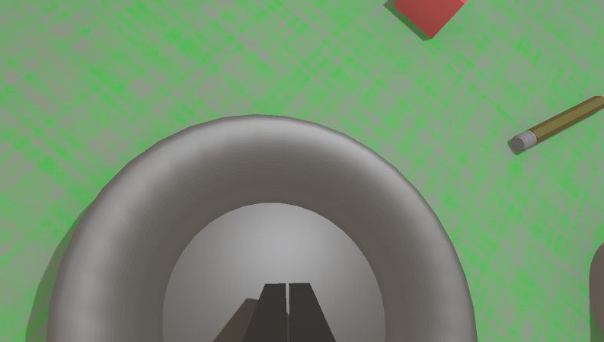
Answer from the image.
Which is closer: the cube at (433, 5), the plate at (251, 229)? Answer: The plate.
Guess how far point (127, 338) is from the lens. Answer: 14.7 cm.
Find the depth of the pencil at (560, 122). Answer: 26.4 cm.
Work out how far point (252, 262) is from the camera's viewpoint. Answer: 17.6 cm.
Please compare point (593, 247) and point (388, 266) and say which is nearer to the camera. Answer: Point (388, 266).
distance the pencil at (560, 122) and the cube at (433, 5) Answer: 9.6 cm.
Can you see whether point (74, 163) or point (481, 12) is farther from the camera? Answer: Point (481, 12).
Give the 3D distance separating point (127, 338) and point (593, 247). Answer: 22.8 cm.
